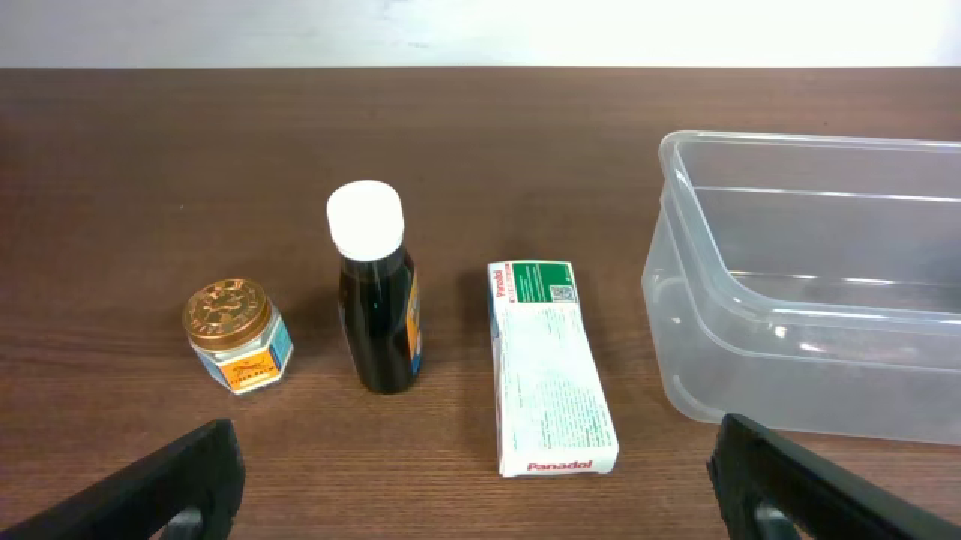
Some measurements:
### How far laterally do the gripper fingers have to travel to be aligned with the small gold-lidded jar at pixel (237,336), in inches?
4.5 in left, roughly.

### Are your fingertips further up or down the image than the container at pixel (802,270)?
The fingertips are further down in the image.

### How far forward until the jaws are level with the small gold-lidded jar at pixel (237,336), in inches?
The small gold-lidded jar at pixel (237,336) is 4.8 in ahead.

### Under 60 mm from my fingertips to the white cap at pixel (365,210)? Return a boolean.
False

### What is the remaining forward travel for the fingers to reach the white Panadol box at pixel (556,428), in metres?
0.095 m.

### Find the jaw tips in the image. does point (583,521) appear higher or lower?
In the image, point (583,521) appears lower than the jaw tips.

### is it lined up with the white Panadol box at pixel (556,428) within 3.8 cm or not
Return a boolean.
False

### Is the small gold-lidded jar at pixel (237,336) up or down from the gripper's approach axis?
In gripper coordinates, the vertical direction toward the small gold-lidded jar at pixel (237,336) is down.

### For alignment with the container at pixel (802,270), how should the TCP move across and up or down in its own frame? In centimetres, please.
The alignment correction needed for the container at pixel (802,270) in gripper coordinates is 21.4 cm right and 7.0 cm down.

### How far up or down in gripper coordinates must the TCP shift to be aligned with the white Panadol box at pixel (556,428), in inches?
The up/down offset of the white Panadol box at pixel (556,428) from the tool axis, in the gripper's frame, is 3.5 in down.

